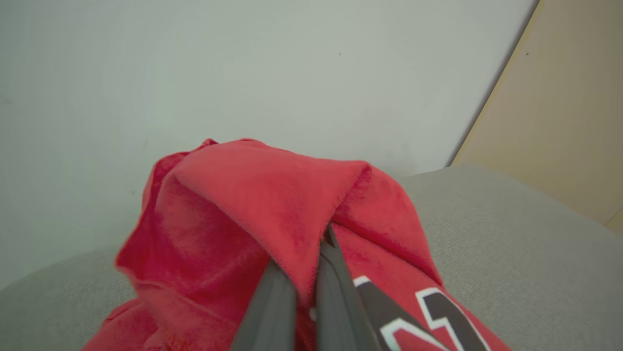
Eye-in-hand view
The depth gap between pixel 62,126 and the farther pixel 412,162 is 475 millimeters.
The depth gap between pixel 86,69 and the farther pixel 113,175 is 84 millimeters.
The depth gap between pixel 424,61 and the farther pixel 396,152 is 146 millimeters.
